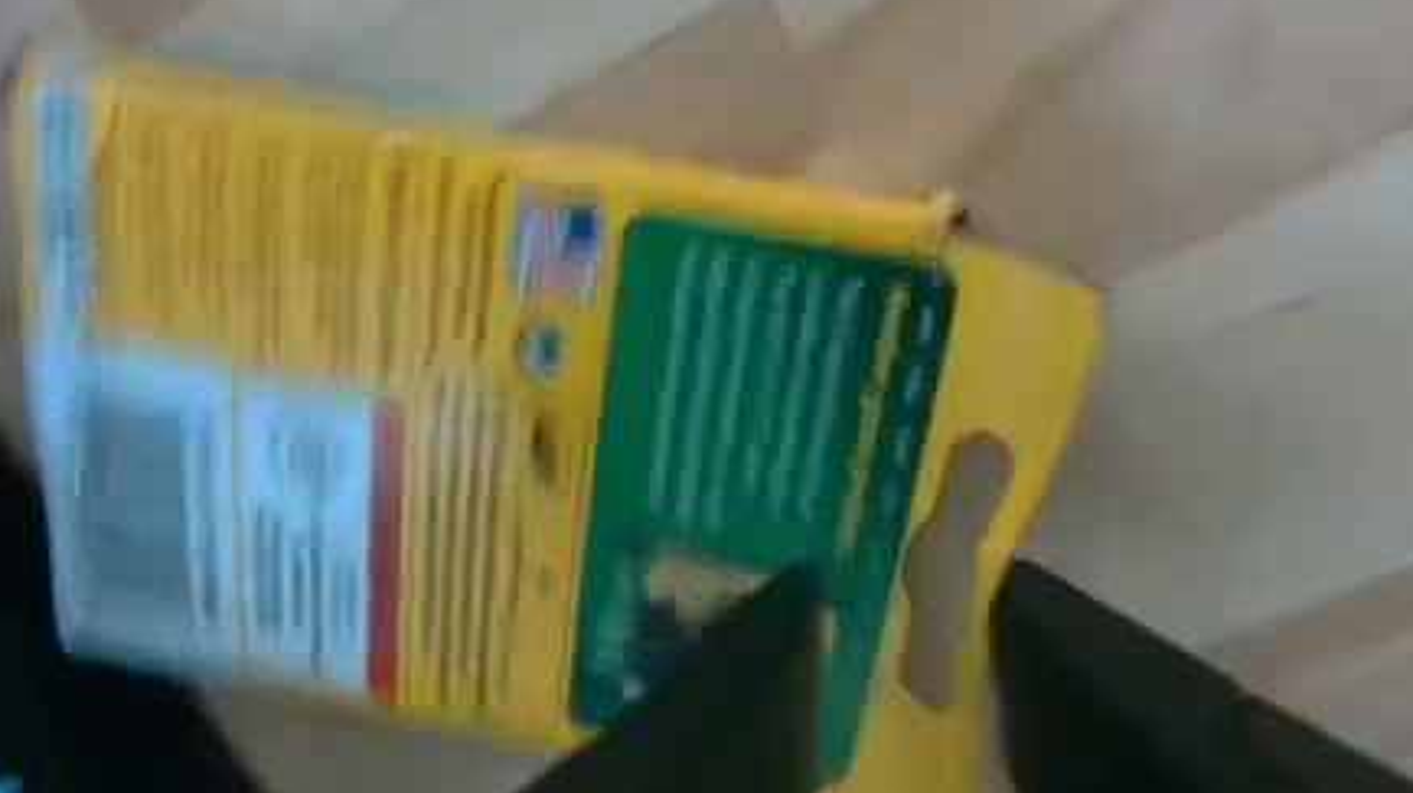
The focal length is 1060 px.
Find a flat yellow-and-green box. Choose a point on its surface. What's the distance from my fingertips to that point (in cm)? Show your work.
Where the fingertips would meet: at (913, 599), depth ≈ 11.0 cm
Flat yellow-and-green box: at (513, 406), depth ≈ 12.0 cm
Ahead = object depth - fingertip depth = 12.0 - 11.0 = 1.0 cm
Right of the fingertips ≈ -4.4 cm
Down from the fingertips ≈ -2.0 cm
Straight-line distance = sqrt(ahead^2 + right^2 + down^2) = sqrt(1.0^2 + (-4.4)^2 + (-2.0)^2) = 4.9 cm
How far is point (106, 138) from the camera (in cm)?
12.0
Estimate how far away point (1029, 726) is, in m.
0.092
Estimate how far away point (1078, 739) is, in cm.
8.1
